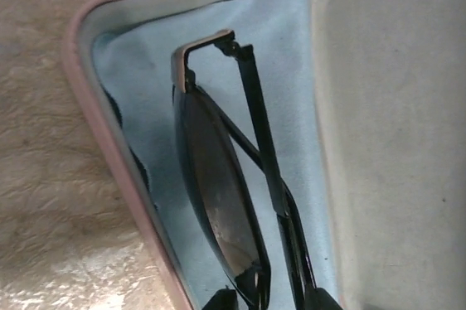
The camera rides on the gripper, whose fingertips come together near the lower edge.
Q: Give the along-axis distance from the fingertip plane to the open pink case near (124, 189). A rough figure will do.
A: 0.02 m in the pointing direction.
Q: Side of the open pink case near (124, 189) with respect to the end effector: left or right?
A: That's left.
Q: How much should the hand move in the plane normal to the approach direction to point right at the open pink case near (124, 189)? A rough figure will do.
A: It's 0.05 m to the left and 0.03 m up.
